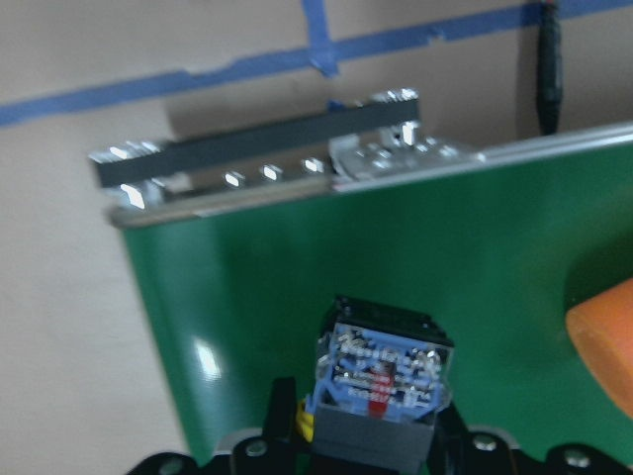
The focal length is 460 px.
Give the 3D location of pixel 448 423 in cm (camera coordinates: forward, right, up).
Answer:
(12.4, 3.5, -5.0)

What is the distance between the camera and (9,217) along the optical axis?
9.05 inches

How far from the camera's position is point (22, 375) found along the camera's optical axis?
26.0 cm

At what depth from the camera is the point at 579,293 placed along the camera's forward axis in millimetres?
182

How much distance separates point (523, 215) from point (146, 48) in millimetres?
176

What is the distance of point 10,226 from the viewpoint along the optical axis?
23.1 cm

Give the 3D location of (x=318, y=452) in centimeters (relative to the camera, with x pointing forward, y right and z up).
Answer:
(12.3, 0.0, -5.7)

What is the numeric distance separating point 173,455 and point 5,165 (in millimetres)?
186

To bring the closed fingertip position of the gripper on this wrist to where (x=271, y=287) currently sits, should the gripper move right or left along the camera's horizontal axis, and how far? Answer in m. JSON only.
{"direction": "left", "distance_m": 0.030}

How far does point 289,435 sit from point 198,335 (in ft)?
0.220

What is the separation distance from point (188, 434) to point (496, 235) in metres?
0.148

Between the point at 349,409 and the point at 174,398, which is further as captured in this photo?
the point at 174,398

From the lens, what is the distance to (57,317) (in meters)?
0.249

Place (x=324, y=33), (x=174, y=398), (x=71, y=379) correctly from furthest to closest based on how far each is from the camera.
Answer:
(x=71, y=379), (x=324, y=33), (x=174, y=398)

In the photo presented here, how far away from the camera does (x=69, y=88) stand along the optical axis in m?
0.212

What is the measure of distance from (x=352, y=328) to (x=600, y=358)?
123 millimetres

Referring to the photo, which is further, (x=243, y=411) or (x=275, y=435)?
(x=243, y=411)

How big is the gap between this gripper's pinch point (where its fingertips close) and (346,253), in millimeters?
53

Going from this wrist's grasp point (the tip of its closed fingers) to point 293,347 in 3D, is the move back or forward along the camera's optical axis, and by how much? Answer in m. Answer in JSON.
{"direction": "forward", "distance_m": 0.020}

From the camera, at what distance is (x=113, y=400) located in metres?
0.268

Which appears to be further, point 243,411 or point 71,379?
point 71,379

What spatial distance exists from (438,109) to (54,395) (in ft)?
0.869

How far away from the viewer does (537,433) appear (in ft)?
0.654

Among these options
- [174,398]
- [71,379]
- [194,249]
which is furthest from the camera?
[71,379]

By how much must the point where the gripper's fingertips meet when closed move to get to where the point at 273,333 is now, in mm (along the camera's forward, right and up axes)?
(17, -30, 21)

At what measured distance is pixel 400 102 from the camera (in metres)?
0.179

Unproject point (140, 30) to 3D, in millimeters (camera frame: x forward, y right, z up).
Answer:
(206, -80, 94)
